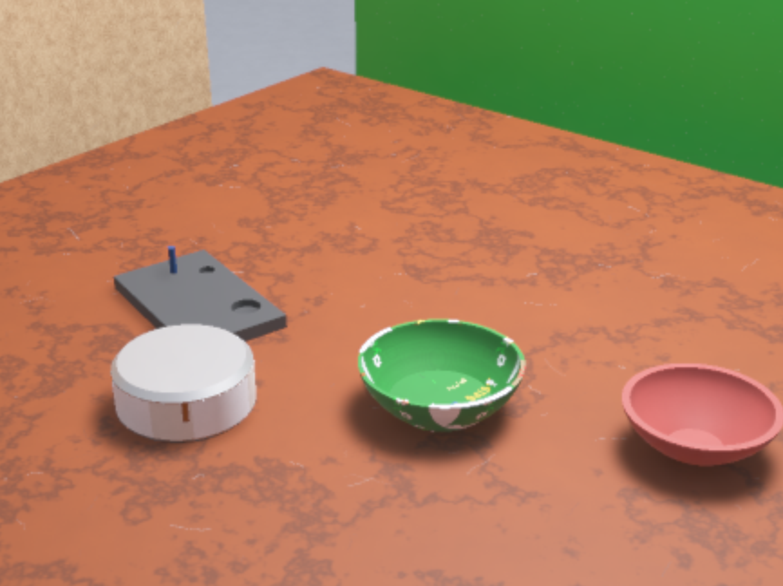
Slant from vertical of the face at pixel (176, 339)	90 degrees
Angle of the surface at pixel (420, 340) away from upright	29 degrees
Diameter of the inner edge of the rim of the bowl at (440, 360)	9.3 centimeters
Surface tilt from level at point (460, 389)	0 degrees
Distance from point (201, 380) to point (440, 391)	14.5 centimeters
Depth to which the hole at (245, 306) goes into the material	0.6 centimeters
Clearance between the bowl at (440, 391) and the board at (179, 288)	9.0 centimeters
